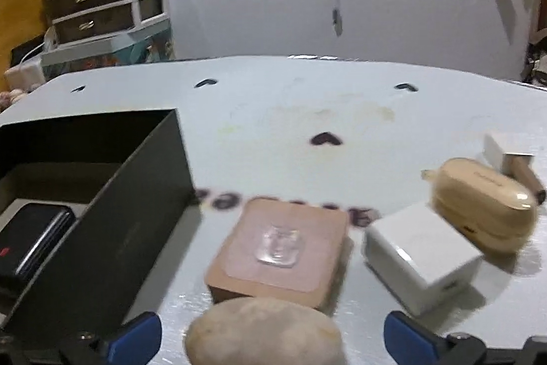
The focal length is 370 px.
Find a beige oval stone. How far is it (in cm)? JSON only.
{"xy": [266, 354], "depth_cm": 13.9}
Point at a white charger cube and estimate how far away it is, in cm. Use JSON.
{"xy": [420, 257], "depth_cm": 17.1}
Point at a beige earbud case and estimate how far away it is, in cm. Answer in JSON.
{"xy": [485, 202], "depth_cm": 19.0}
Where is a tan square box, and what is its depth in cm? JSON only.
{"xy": [278, 252], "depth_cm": 19.8}
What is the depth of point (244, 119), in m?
0.359
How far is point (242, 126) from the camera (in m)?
0.349
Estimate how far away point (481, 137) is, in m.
0.309
